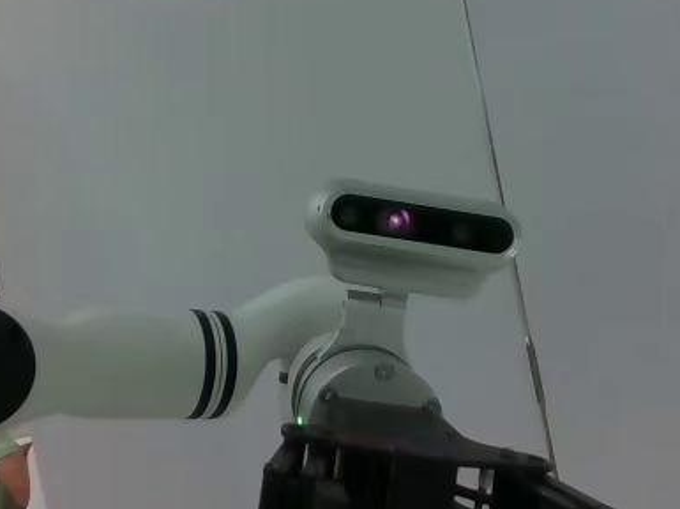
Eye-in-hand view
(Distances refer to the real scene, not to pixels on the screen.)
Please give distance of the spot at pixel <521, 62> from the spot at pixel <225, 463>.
13.6 inches
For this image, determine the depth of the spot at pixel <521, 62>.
29.0 inches
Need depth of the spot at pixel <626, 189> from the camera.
29.2 inches
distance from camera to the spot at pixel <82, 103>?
29.1 inches
